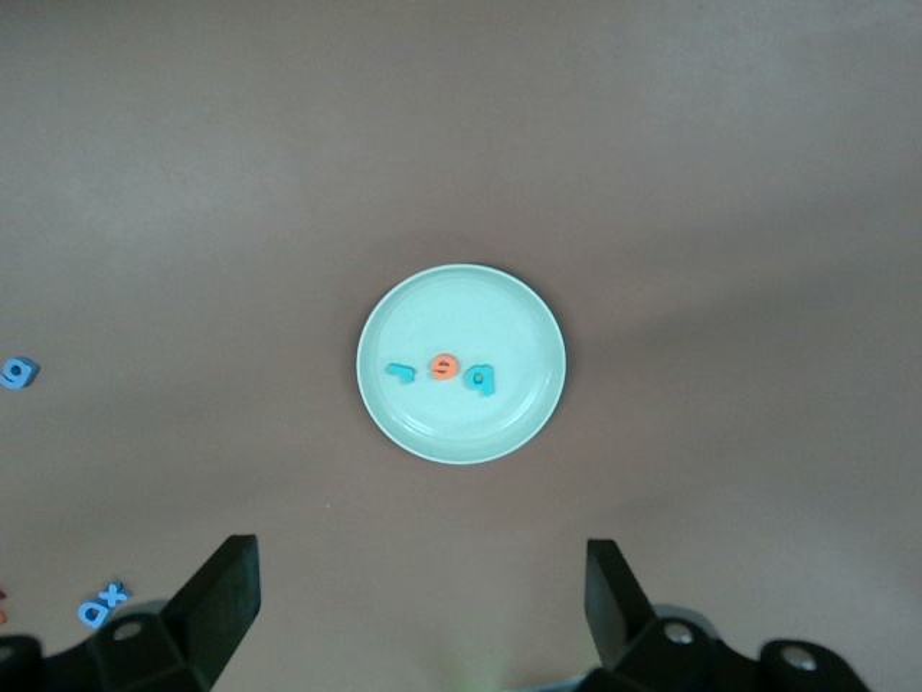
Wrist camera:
<question>the blue plate seen at x=463, y=356 how wide
1: 19.8 cm 2: 9.7 cm 3: 4.8 cm</question>
<answer>1</answer>
